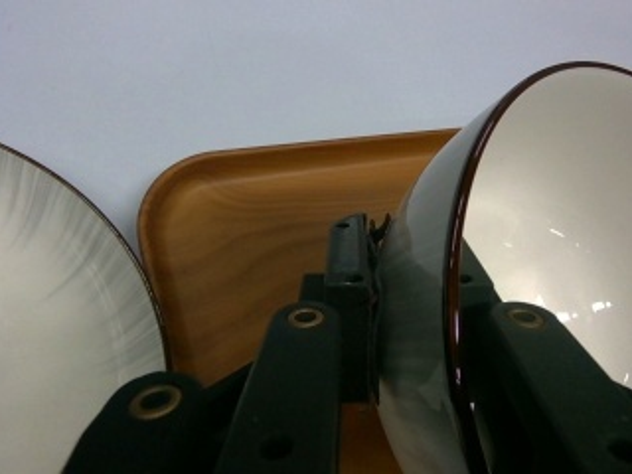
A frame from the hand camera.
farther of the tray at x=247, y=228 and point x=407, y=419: the tray at x=247, y=228
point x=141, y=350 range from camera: 13.1 cm
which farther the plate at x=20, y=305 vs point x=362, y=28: point x=362, y=28
